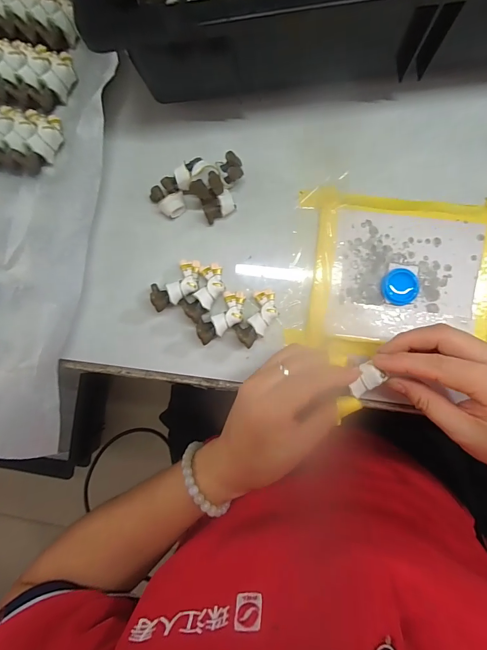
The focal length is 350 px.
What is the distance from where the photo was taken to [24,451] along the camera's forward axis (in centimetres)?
29.1

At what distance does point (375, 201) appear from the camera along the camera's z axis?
293 millimetres

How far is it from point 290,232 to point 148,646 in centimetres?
29.5

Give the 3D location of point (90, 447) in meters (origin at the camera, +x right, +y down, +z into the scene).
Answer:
(-0.462, 0.372, 1.102)

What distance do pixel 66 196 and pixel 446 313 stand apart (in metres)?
0.327

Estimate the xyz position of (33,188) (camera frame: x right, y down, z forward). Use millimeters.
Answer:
(-170, -111, 291)

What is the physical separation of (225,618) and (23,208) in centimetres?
32.4

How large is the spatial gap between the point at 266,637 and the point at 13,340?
0.268 m

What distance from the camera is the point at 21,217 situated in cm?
29.1

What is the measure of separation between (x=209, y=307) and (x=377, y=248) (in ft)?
0.487

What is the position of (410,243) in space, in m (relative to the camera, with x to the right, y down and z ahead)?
(0.140, -0.068, 0.287)

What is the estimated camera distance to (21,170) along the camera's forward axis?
0.938 feet

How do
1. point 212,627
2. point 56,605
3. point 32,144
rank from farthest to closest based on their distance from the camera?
point 32,144 > point 56,605 > point 212,627

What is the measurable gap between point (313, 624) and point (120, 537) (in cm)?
15.7

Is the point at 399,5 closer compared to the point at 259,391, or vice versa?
the point at 259,391

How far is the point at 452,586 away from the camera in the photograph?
23.6 centimetres

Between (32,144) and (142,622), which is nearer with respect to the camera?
(142,622)

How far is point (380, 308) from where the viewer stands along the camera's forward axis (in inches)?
11.38

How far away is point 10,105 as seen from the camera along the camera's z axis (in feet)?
0.948

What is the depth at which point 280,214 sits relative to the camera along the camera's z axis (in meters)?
0.305

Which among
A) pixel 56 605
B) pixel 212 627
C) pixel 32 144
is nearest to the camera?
pixel 212 627

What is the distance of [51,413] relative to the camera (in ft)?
0.974

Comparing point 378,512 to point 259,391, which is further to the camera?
point 378,512
